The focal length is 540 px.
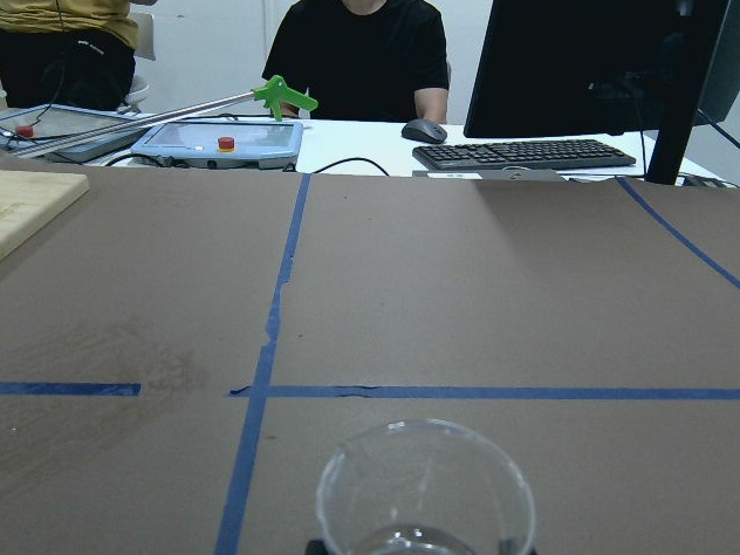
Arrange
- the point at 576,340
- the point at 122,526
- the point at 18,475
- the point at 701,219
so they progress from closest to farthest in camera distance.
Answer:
1. the point at 122,526
2. the point at 18,475
3. the point at 576,340
4. the point at 701,219

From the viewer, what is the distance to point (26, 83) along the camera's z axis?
4.807 feet

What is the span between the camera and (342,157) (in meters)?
1.068

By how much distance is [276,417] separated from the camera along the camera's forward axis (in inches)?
12.28

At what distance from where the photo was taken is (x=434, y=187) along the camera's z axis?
654 millimetres

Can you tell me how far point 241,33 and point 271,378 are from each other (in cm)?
232.9

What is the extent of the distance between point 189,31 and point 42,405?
7.773 feet

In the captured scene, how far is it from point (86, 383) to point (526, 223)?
1.432 ft

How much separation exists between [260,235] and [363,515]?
34.2 centimetres

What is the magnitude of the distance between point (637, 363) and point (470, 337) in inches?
4.52

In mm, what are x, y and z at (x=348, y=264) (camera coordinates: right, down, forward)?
(-19, -12, 476)

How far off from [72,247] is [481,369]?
36.8 centimetres

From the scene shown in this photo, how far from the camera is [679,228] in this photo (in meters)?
0.583

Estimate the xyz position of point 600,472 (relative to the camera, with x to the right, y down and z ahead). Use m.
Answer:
(0.123, 0.104, 0.289)

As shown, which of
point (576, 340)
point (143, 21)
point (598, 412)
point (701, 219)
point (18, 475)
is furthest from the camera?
point (143, 21)

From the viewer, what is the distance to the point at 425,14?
1419 millimetres

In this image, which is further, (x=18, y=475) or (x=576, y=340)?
(x=576, y=340)

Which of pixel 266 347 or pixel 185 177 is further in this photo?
pixel 185 177

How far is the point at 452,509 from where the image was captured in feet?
0.731

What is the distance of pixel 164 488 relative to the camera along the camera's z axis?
10.49 inches

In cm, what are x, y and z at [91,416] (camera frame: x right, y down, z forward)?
(-15.7, 7.8, 30.6)

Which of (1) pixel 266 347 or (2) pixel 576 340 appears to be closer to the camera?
(1) pixel 266 347

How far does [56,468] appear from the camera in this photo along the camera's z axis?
0.897 feet
